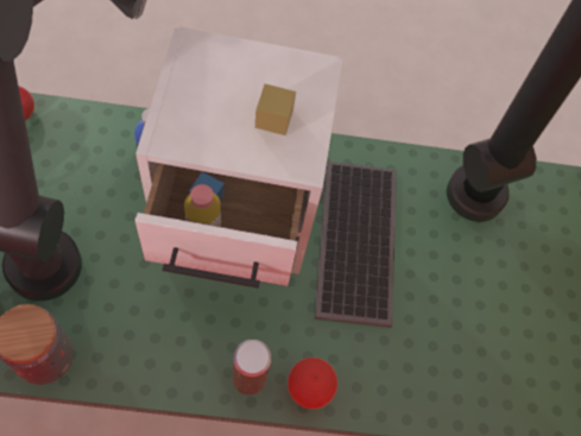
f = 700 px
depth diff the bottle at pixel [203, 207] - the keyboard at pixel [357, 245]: -26.8 cm
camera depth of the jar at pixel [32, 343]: 97.8 cm
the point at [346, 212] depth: 124.3 cm
